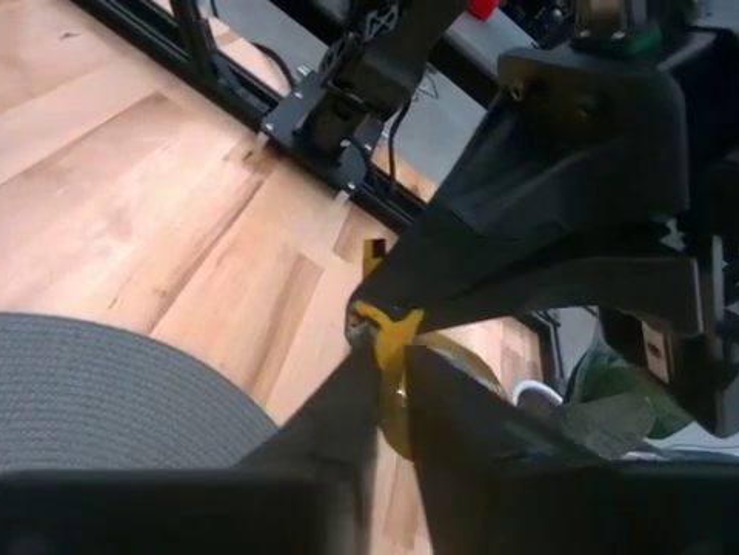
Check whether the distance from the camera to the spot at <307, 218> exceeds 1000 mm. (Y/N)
N
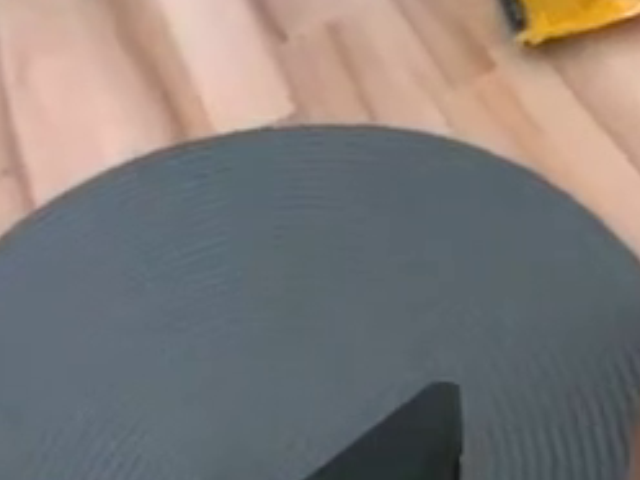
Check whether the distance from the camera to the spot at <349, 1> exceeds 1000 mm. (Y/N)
N
